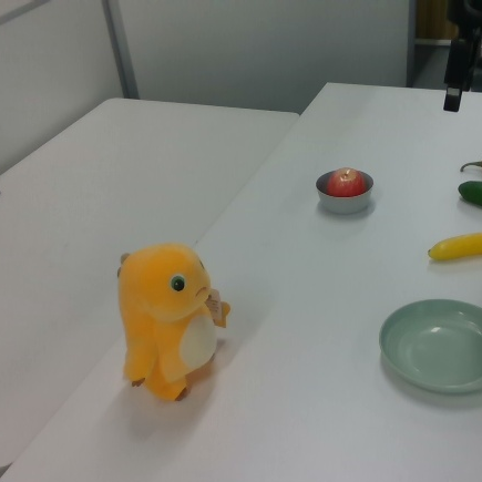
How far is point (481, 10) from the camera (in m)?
0.900
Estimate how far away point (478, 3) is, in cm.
89.6
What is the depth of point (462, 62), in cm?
90.9
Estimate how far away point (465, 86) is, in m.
1.038
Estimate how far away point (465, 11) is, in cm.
90.6
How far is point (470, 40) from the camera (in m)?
0.920
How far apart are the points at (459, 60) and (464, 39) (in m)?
0.037
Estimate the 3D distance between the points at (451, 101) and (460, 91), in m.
0.018
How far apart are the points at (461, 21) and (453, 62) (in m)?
0.057
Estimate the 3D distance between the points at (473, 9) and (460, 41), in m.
0.046
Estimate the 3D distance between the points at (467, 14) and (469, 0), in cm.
1.8
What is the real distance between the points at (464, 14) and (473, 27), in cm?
2.0
